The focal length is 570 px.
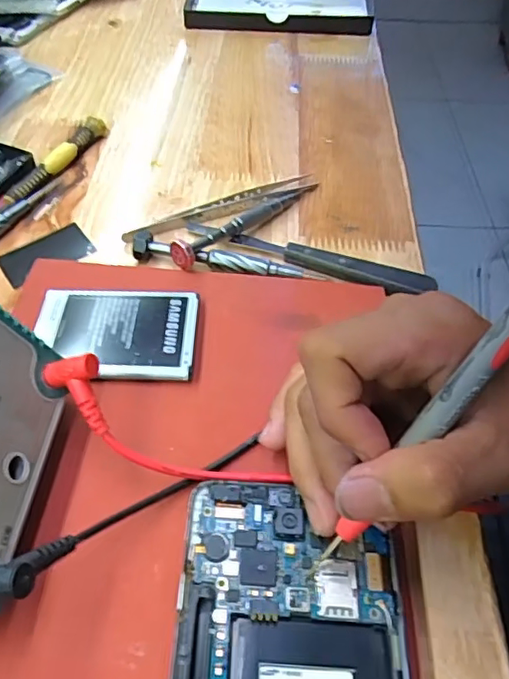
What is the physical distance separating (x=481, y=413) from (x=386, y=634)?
83 mm

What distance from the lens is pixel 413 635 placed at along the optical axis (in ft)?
0.700

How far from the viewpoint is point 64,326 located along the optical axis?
280mm

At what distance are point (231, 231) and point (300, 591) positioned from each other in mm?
191

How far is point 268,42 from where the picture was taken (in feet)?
1.618

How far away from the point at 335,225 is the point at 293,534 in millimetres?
195

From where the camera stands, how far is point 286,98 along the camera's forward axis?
0.436 m

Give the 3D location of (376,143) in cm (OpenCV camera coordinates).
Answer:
(8.9, -14.5, 40.4)

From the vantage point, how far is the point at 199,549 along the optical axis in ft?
0.727

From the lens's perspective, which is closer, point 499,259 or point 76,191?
point 76,191

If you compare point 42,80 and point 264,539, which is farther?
point 42,80

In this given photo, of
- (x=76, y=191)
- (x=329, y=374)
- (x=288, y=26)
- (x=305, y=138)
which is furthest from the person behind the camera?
(x=288, y=26)

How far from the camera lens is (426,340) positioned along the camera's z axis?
193mm

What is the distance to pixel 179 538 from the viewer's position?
8.96 inches

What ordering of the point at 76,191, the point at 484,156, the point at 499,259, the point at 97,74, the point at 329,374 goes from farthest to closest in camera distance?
the point at 484,156, the point at 499,259, the point at 97,74, the point at 76,191, the point at 329,374

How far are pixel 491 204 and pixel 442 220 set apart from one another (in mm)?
342

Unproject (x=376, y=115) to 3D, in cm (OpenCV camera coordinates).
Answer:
(9.3, -17.2, 41.9)

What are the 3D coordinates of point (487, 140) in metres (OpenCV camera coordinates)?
(0.689, -0.597, 1.653)

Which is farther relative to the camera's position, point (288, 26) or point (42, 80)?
point (288, 26)

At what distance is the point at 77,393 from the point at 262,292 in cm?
11.9

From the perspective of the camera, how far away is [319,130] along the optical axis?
1.352 feet

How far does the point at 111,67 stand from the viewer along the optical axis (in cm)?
46.3

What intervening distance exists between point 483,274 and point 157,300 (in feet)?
4.033
